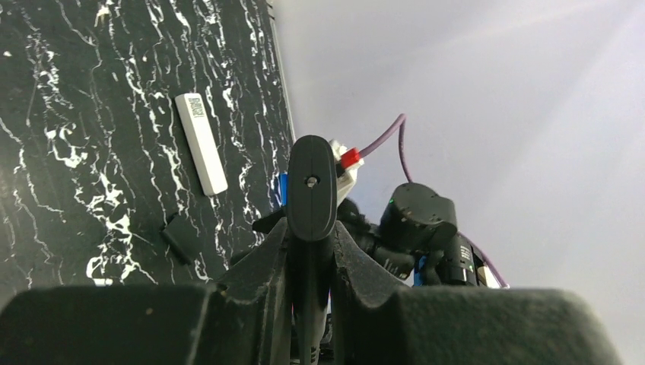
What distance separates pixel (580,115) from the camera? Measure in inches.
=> 25.1 in
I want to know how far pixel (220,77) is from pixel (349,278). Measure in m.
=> 0.566 m
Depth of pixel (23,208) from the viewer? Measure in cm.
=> 28.1 cm
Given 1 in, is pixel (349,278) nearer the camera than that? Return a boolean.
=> false
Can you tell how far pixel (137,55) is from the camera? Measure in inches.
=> 16.4 in
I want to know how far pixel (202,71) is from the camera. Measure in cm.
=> 53.3 cm
